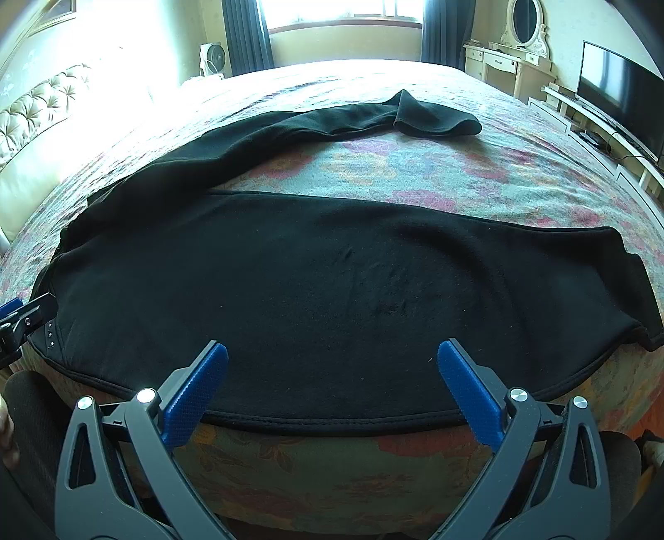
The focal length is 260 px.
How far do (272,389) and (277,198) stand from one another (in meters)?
0.169

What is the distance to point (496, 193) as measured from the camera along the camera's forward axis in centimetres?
23.2

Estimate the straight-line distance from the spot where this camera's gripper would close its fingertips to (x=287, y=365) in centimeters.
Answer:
3.2

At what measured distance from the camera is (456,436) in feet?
0.341

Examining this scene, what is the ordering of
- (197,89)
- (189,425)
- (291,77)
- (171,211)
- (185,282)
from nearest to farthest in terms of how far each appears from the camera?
(189,425) → (185,282) → (171,211) → (291,77) → (197,89)

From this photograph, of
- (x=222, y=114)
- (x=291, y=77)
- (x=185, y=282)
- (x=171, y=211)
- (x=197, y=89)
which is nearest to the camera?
(x=185, y=282)

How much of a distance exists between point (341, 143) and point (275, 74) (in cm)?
100.0

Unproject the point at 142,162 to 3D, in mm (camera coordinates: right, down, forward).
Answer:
(-418, -233, 407)

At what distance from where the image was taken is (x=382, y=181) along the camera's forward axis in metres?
0.252

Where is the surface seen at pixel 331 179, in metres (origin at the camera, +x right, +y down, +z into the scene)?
(-0.001, -0.094, 0.259)

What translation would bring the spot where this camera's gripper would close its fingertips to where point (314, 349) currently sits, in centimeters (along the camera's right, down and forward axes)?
(-1.2, 0.9, 1.0)

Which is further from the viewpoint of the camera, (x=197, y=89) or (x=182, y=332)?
(x=197, y=89)

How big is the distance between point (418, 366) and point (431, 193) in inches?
6.94

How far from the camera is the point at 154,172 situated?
245mm

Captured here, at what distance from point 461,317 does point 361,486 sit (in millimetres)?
115

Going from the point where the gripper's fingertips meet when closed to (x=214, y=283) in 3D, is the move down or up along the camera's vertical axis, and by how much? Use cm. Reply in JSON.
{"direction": "up", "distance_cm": 2.6}

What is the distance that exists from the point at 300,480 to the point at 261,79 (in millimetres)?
1250

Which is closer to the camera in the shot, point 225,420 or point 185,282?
point 225,420

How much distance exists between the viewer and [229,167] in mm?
280

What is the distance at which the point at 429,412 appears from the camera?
110 mm

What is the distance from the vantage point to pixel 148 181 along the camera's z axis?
24.4 cm

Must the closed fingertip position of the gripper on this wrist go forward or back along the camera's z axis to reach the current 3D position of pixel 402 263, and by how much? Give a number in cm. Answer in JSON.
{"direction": "forward", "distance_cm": 4.6}

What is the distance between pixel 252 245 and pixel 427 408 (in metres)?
0.167

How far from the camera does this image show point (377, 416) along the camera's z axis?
112 mm

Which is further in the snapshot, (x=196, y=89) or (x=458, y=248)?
(x=196, y=89)

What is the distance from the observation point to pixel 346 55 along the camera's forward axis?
2.219m

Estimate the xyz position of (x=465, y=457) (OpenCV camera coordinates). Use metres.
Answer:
(0.072, 0.102, 0.096)
